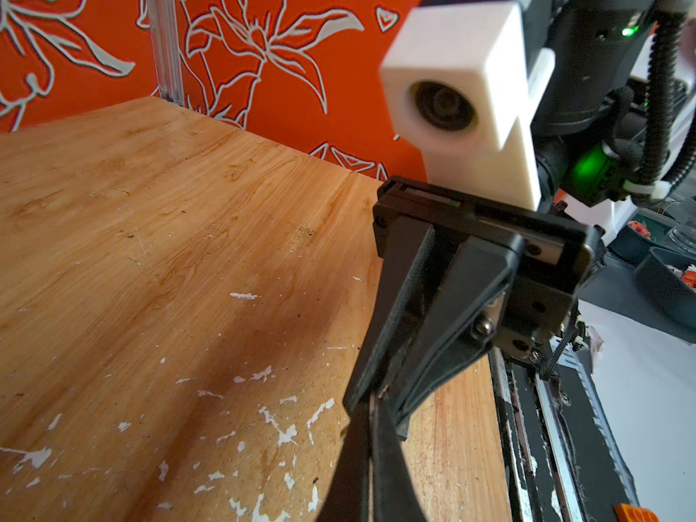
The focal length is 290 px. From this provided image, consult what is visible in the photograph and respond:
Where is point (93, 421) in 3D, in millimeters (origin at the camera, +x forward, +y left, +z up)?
(231, 184, -109)

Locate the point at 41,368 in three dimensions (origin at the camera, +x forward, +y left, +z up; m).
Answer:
(0.248, 0.236, -0.078)

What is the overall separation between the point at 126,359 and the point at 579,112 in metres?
0.359

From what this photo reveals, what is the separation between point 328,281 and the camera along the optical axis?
37.8 centimetres

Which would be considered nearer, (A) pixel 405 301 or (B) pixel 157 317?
(A) pixel 405 301

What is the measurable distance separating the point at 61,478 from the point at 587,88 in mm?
369

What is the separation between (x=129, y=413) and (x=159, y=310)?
91mm

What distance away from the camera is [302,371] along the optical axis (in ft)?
0.950

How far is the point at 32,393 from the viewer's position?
0.236 m

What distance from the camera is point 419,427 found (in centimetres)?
27.5

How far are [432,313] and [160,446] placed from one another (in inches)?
9.11

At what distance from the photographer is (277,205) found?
46.8cm

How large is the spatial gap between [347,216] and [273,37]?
39.2 centimetres

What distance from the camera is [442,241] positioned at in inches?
5.20

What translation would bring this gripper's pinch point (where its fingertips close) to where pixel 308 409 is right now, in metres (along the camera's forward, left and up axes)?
(0.171, 0.040, -0.075)

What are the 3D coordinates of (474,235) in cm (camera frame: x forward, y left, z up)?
(12.0, -5.4, 1.0)

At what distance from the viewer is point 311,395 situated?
27.5cm

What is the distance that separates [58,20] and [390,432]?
71.2 cm

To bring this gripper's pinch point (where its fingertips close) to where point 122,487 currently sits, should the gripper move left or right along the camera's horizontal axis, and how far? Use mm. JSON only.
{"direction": "left", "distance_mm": 154}

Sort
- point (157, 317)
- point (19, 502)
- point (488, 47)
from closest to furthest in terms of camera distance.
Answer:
point (488, 47) → point (19, 502) → point (157, 317)

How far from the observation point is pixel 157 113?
58.7cm

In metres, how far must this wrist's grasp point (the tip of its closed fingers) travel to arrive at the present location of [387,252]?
0.063

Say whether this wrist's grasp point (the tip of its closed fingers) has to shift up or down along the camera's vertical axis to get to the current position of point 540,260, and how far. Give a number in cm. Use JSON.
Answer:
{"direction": "up", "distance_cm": 4.8}

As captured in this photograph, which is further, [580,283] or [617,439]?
[617,439]

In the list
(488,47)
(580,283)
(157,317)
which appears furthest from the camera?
(157,317)

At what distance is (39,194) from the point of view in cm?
37.2

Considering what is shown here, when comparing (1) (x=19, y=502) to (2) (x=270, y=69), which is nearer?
(1) (x=19, y=502)
